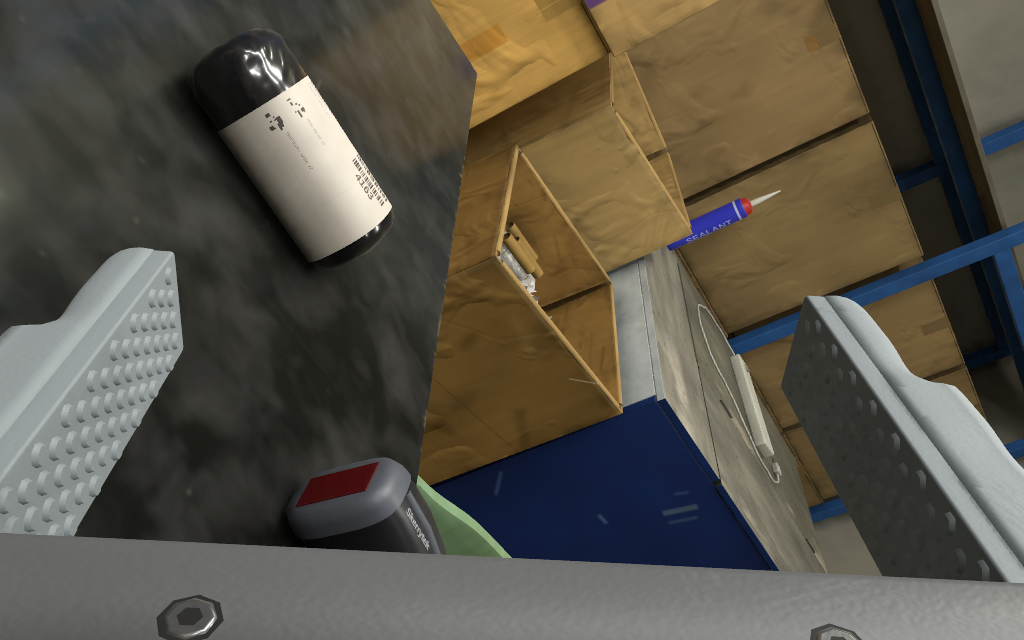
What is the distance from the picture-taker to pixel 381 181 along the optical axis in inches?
30.28

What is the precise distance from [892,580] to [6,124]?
0.452 meters

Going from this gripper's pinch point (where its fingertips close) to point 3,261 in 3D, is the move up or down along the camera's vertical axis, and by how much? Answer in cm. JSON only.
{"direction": "up", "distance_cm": 2.6}

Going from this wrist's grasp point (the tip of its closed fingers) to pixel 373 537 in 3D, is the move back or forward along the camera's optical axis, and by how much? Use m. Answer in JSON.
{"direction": "forward", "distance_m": 0.304}

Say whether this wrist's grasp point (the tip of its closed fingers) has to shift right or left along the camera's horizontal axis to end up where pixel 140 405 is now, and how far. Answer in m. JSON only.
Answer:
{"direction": "left", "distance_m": 0.056}

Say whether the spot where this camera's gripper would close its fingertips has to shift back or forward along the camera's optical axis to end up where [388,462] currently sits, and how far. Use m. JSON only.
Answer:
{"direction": "forward", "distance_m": 0.318}

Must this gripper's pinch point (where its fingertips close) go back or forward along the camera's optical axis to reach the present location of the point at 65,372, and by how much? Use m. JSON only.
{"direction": "back", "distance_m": 0.044}

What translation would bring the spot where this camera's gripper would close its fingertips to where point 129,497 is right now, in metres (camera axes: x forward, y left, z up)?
(0.236, 0.166, -0.078)

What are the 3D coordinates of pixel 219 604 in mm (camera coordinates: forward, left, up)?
(70, 23, -22)

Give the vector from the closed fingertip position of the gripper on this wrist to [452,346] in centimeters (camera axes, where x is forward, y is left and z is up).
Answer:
(149.1, 10.6, -4.8)

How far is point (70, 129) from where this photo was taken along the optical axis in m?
0.459

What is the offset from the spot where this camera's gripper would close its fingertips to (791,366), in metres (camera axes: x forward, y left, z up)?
(0.001, -0.055, -0.008)

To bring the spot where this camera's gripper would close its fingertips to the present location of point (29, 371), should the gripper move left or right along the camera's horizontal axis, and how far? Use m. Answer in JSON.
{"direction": "left", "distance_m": 0.059}

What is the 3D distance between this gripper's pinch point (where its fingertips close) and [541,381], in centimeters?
156.9

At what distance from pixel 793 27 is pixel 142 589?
2588 mm

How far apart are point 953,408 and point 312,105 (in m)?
0.497

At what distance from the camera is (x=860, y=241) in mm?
2817

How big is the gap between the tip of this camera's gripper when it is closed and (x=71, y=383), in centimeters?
7.1

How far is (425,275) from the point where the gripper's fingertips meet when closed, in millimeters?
614

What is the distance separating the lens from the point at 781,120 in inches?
101.24
